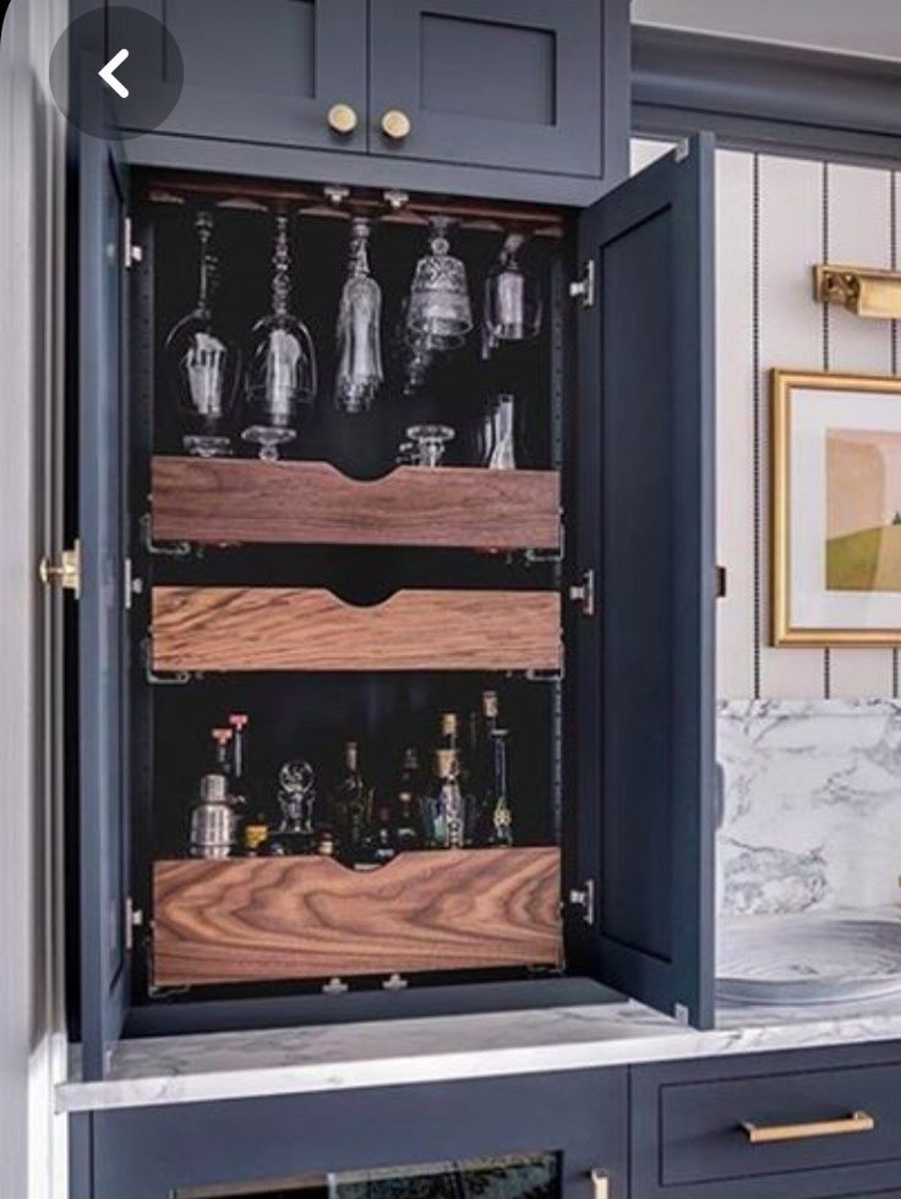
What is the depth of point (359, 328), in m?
2.15
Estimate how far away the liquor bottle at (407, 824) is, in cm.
215.6
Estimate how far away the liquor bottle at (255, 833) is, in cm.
209.2
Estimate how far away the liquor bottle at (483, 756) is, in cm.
219.7
